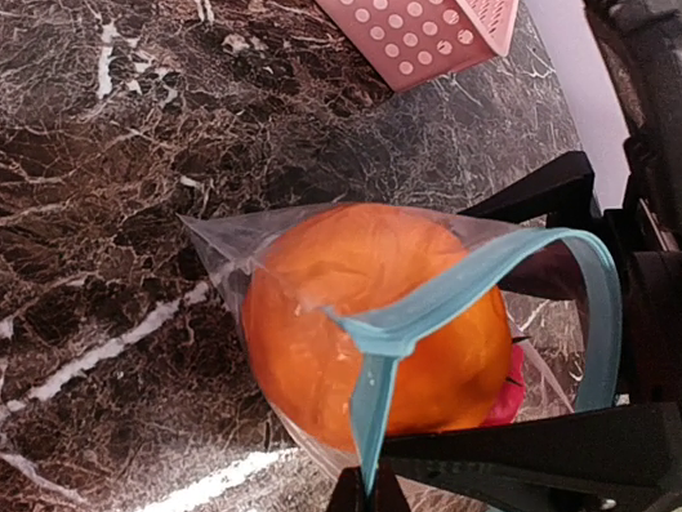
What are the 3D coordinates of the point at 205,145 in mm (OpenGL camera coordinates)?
(-59, 48, -183)

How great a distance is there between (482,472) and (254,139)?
0.168 metres

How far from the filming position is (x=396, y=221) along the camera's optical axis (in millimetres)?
130

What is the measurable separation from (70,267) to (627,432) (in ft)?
0.558

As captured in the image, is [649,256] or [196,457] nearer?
[649,256]

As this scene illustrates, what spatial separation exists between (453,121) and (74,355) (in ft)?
0.996

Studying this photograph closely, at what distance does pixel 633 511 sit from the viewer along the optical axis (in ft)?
0.240

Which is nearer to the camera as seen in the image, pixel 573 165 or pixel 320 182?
pixel 573 165

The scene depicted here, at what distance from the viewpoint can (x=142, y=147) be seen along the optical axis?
0.532ft

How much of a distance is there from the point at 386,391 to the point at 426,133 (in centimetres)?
25.0

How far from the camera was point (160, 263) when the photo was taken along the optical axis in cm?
16.0

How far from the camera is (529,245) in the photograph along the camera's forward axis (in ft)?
0.323

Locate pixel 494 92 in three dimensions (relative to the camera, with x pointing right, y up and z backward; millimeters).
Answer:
(155, 166, -408)

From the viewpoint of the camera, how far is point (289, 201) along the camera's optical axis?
0.208 meters

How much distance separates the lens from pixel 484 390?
0.388ft

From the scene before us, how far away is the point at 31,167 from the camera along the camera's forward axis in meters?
0.130

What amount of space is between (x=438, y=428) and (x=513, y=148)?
0.360m

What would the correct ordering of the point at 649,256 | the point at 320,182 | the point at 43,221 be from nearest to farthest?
the point at 649,256
the point at 43,221
the point at 320,182

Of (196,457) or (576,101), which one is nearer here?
(196,457)

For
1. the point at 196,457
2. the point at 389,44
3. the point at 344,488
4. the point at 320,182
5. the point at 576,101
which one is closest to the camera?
the point at 344,488

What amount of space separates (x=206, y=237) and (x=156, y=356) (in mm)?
51

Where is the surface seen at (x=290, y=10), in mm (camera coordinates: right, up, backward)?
(-31, 145, -234)

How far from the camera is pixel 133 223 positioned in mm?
155
